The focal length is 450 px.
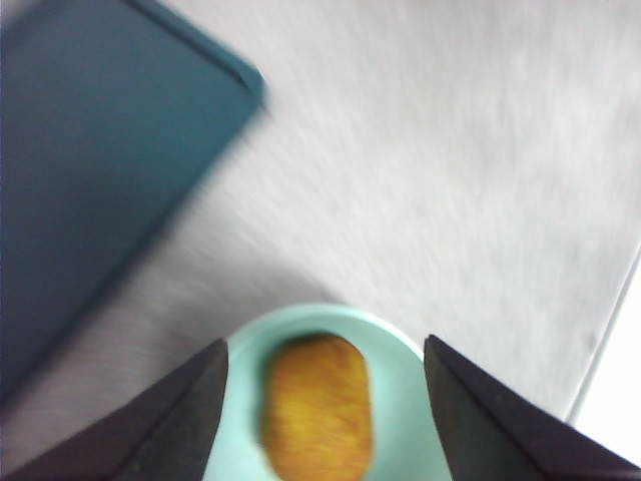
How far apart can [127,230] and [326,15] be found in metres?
0.212

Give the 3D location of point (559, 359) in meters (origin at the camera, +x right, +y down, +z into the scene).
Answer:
(0.144, 0.074, 0.286)

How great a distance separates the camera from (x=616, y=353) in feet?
0.965

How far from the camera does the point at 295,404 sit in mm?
206

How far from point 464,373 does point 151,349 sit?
20.0 centimetres

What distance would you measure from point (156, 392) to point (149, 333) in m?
0.175

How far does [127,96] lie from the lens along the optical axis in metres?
0.293

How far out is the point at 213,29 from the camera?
32.1 cm

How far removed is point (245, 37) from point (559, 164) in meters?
0.243

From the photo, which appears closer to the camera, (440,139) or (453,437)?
(453,437)

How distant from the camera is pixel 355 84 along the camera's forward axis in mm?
327

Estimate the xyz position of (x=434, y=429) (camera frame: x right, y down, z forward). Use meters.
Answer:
(0.051, 0.091, 0.221)

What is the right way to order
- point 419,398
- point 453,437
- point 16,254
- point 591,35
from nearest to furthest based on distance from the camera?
point 453,437
point 419,398
point 16,254
point 591,35

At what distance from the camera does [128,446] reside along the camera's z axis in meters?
0.074

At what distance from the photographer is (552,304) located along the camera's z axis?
0.974 feet

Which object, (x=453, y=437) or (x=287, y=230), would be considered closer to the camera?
(x=453, y=437)

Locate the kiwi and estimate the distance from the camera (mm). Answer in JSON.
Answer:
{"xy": [318, 406], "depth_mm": 206}

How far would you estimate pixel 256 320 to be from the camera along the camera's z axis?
26.5 cm
